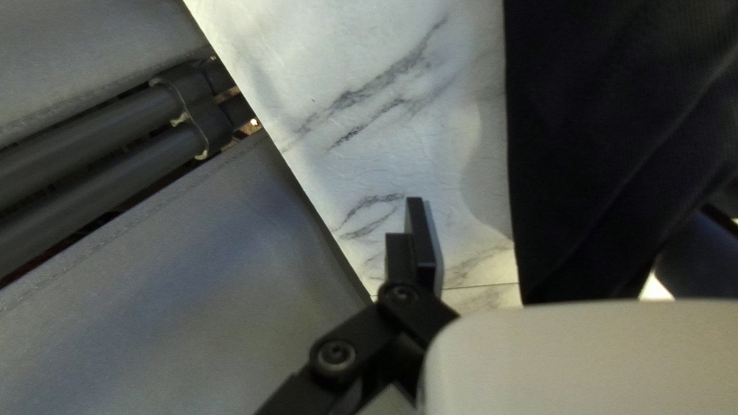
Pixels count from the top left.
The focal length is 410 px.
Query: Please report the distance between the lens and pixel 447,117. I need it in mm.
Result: roughly 189 mm
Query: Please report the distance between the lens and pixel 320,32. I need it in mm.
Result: roughly 194 mm
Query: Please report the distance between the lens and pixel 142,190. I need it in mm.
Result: roughly 220 mm
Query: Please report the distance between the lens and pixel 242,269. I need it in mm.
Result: roughly 249 mm
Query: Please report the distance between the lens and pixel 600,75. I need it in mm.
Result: roughly 143 mm
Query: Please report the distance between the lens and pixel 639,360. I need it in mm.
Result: roughly 71 mm
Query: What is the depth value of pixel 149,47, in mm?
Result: roughly 220 mm
